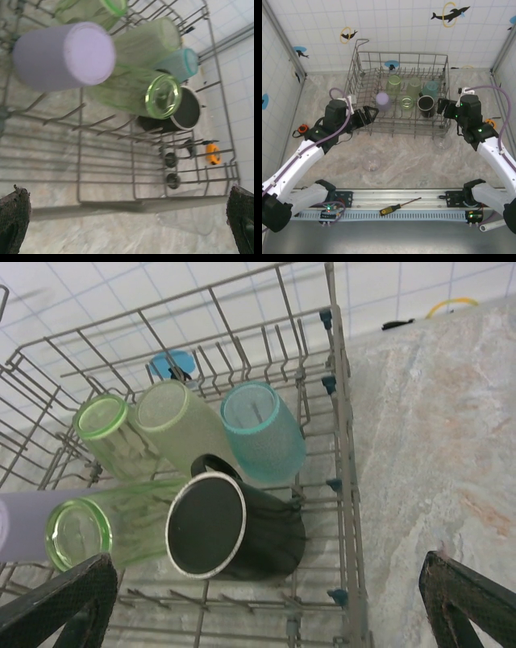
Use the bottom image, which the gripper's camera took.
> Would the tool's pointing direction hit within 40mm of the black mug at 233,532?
No.
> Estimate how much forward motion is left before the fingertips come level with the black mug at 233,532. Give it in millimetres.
For the fingertips to be even with the black mug at 233,532, the arm must advance 103mm.
